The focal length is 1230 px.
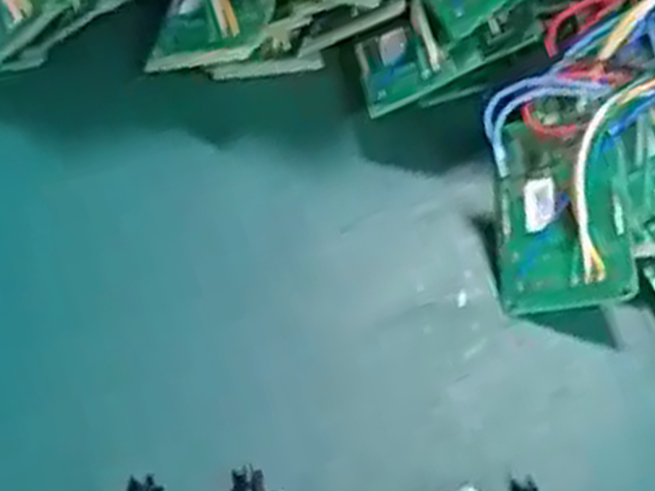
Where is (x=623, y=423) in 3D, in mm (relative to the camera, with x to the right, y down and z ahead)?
(103, 62, 421)

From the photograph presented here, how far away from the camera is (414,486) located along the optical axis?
40.1 cm

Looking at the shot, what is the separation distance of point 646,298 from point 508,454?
0.088 m

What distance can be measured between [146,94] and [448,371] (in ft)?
0.613

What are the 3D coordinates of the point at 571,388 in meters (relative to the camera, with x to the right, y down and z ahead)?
(0.087, 0.051, 0.431)

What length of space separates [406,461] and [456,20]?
0.182 meters

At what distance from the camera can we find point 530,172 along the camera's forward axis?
18.40 inches

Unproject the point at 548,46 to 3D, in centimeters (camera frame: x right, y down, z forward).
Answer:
(8.9, -7.9, 49.2)

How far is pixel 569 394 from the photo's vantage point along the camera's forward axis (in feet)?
1.413

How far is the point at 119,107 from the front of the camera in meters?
0.528

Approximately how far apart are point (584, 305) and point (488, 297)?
36 millimetres

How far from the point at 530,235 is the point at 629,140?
54 millimetres

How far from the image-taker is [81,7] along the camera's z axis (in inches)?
19.86

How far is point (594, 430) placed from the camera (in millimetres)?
420

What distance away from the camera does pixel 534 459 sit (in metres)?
0.410

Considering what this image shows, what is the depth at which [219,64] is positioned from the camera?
519 mm

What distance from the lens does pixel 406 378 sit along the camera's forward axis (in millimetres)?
441

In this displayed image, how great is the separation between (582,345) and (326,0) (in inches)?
6.94
